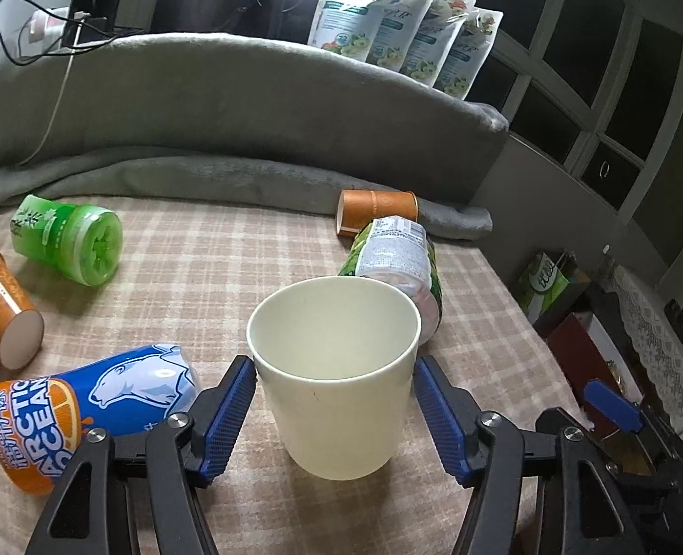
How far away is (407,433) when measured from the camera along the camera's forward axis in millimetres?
190

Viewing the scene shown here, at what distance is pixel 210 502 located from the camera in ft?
0.392

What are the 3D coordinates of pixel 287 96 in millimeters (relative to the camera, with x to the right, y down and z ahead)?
(-61, -209, 298)

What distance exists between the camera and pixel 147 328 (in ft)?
0.619

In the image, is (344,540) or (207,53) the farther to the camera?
(207,53)

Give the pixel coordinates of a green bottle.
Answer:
(69, 243)

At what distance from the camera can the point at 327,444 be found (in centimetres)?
11.6

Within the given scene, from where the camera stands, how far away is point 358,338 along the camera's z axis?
0.532 feet

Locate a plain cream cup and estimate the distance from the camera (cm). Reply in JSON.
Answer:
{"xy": [339, 388], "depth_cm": 9.6}

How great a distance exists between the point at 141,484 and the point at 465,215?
1.579 feet

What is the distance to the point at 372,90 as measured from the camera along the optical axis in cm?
31.0

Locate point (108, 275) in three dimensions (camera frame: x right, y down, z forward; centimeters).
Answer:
(-19.8, -0.3, 19.9)

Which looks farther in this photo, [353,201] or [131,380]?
[353,201]

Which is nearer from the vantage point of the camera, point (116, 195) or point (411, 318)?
point (411, 318)

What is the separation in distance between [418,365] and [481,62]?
0.539 m

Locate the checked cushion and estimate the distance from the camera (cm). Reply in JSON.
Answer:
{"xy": [204, 271], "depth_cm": 24.8}

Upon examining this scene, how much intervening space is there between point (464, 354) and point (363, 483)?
159 mm

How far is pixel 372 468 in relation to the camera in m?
0.135

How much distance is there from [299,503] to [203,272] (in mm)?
200

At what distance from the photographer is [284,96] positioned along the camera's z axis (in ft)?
0.976
